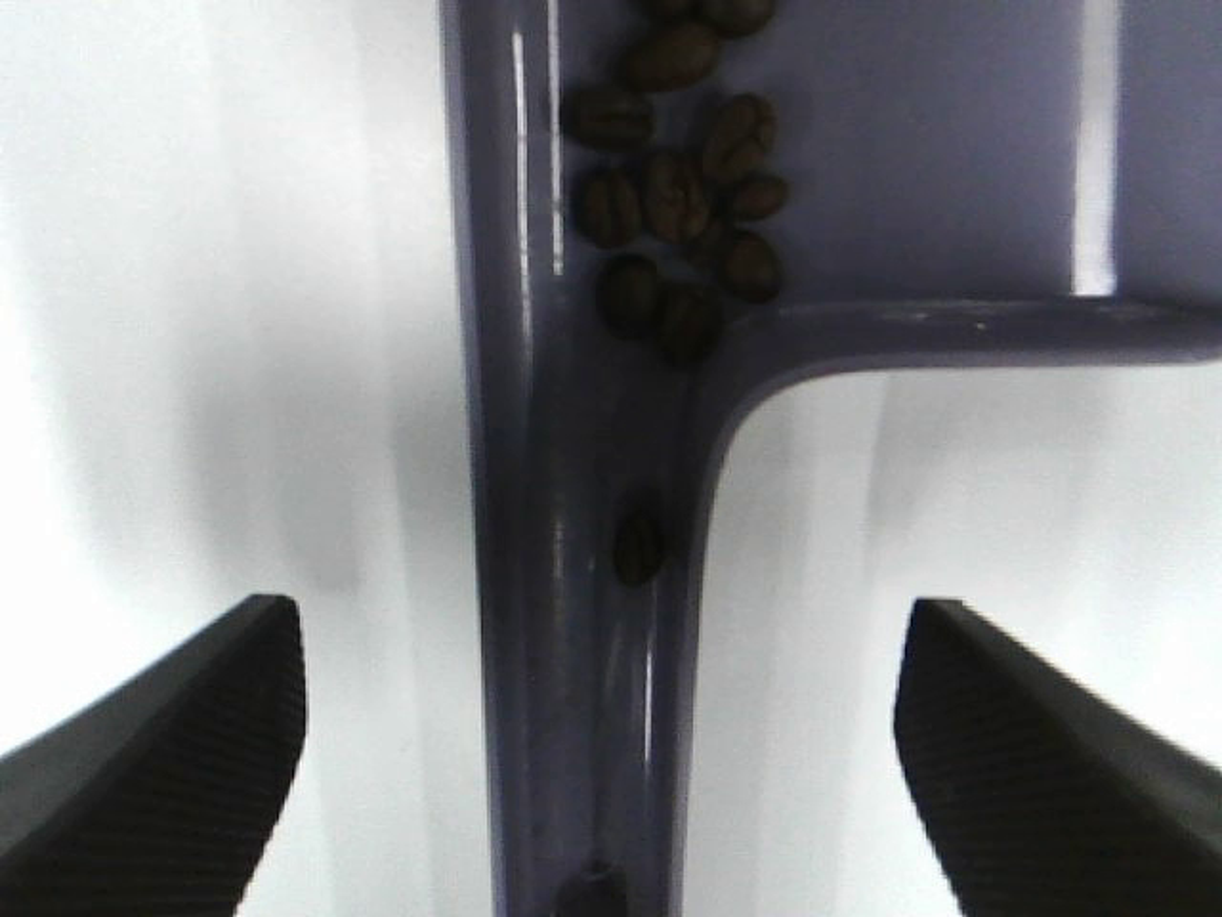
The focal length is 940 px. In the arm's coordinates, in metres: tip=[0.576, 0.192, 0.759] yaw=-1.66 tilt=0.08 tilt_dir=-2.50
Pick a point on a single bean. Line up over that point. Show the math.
Single bean: at (640, 545)
Spot straight below the gripper: (587, 470)
Offset right in the picture ≈ 0.009 m
Offset up in the picture ≈ -0.014 m
Picture right, in the arm's axes = (cos(yaw), sin(yaw)) = (cos(-1.66), sin(-1.66)) = (-0.089, -0.996)
Picture up, in the arm's axes = (-sin(yaw), cos(yaw)) = (0.996, -0.089)
Move = offset right · picture right + offset up · picture up = 0.009 · (-0.089, -0.996) + (-0.014) · (0.996, -0.089) = (-0.015, -0.008) m
Goal = tip + move = (0.576, 0.192) + (-0.015, -0.008) = (0.561, 0.184) m
Distance to move = √((-0.015)² + (-0.008)²) = 0.017 m
Lined up before moving (within 0.02 m)? 0.017 < 0.02, so yes
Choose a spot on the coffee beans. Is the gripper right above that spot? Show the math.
Coffee beans: at (680, 182)
Spot straight below the gripper: (587, 470)
Offset right in the picture ≈ 0.013 m
Offset up in the picture ≈ 0.051 m
Picture right, in the arm's axes = (cos(yaw), sin(yaw)) = (cos(-1.66), sin(-1.66)) = (-0.089, -0.996)
Picture up, in the arm's axes = (-sin(yaw), cos(yaw)) = (0.996, -0.089)
Move = offset right · picture right + offset up · picture up = 0.013 · (-0.089, -0.996) + 0.051 · (0.996, -0.089) = (0.050, -0.017) m
Goal = tip + move = (0.576, 0.192) + (0.050, -0.017) = (0.626, 0.175) m
Distance to move = √(0.050² + (-0.017)²) = 0.053 m
Lined up (within 0.02 m)? 0.053 ≥ 0.02, so no
